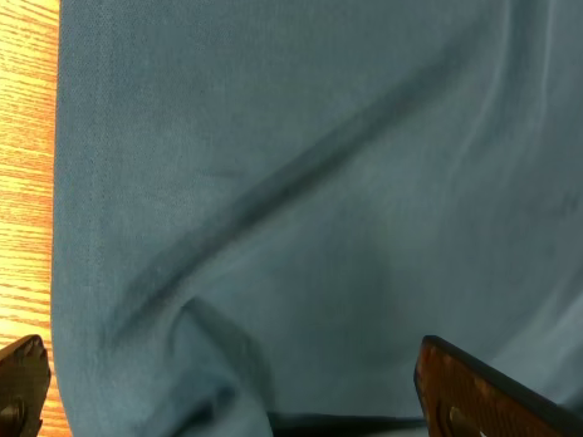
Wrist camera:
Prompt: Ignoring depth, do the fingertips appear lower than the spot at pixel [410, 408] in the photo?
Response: no

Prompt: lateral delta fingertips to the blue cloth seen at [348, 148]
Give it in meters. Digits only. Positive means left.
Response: -0.064

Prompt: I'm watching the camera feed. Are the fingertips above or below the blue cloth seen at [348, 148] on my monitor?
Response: below

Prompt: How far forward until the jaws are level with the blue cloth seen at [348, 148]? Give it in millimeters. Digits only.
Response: 149

